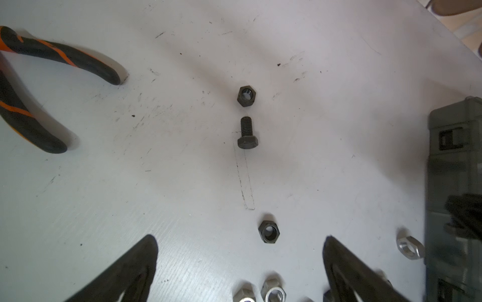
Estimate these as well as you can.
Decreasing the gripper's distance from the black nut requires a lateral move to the right.
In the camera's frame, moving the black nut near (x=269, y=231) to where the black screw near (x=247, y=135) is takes 25 millimetres left, 105 millimetres up and 1 millimetre forward.
